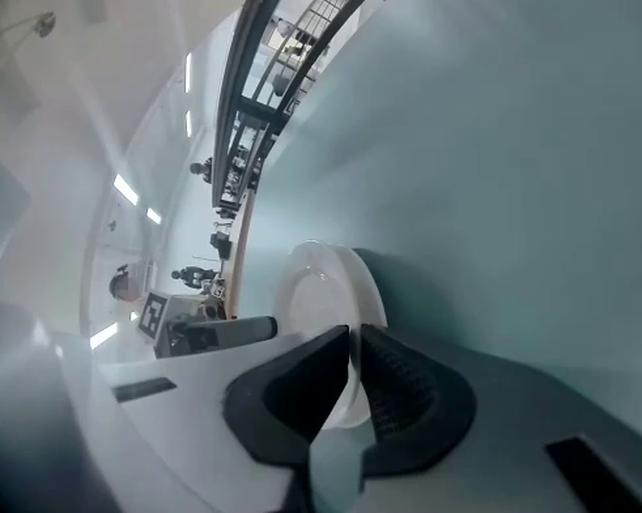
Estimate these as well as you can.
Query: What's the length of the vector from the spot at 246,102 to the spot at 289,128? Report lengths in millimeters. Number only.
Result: 369
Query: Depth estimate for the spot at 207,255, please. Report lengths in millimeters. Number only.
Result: 6380
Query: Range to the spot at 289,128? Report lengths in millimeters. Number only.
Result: 499
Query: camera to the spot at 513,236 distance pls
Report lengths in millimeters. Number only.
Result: 61
